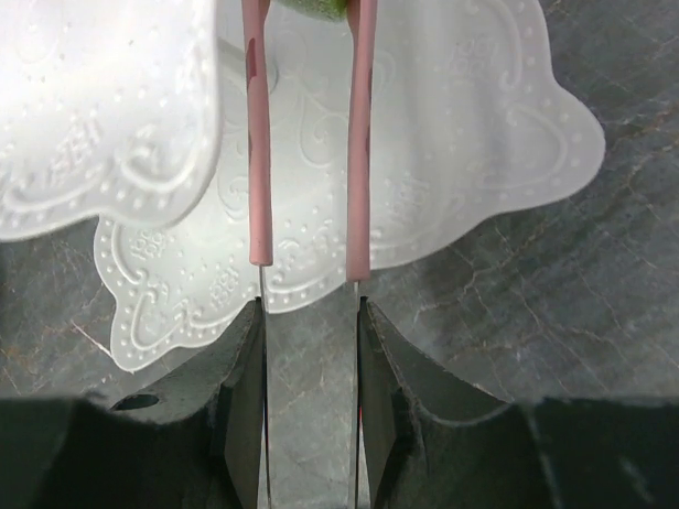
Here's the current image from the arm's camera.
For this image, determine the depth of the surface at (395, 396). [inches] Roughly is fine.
About 3 in from the camera.

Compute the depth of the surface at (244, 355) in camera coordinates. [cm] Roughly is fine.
The surface at (244, 355) sits about 10 cm away.

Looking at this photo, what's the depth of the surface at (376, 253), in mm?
The depth is 193 mm.

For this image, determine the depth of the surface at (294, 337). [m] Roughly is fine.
Approximately 0.23 m.

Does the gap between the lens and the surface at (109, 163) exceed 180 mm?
No.

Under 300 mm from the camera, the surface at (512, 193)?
Yes.

